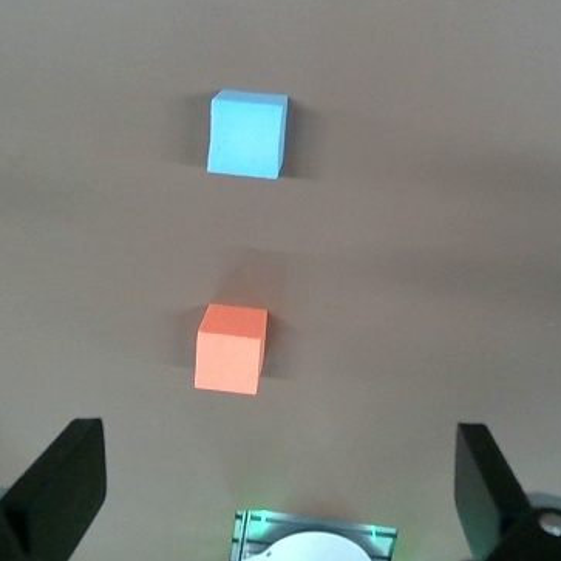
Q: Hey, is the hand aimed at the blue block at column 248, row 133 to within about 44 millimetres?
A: No.
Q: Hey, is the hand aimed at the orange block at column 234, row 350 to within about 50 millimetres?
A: No.
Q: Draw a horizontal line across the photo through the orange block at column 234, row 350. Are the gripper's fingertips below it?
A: Yes.
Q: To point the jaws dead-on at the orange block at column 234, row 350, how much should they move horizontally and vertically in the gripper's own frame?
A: Left by 72 millimetres, then down by 111 millimetres.
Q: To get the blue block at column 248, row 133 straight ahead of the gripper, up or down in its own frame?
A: Up.
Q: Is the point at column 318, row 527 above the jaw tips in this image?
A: No.
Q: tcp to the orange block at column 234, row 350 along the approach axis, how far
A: 395 millimetres.
